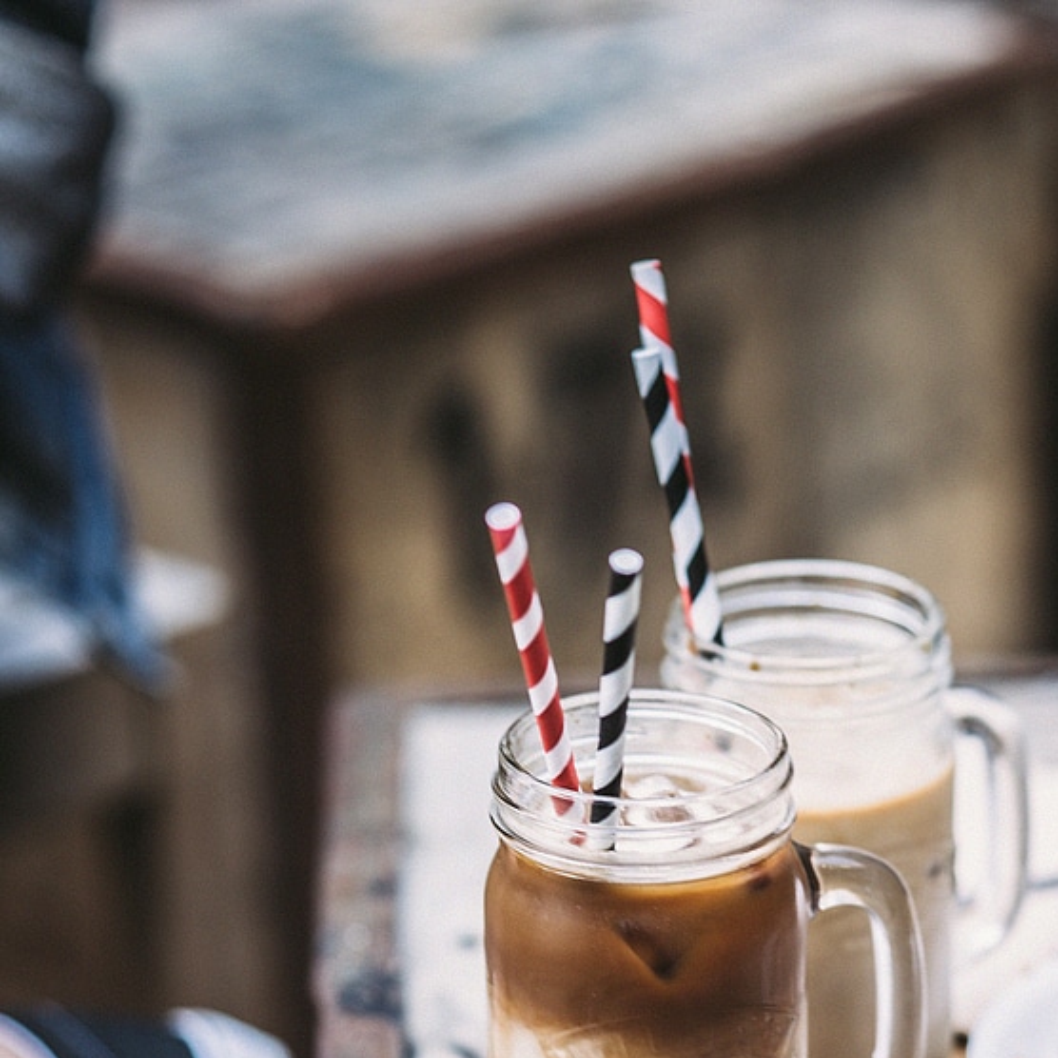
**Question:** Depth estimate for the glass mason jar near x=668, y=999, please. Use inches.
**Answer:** 28 in.

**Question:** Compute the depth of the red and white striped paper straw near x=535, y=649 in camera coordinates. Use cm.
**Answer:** 72 cm.

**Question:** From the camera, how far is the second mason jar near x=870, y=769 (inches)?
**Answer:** 31 in.

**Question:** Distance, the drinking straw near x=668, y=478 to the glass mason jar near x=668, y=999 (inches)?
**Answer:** 5 in.

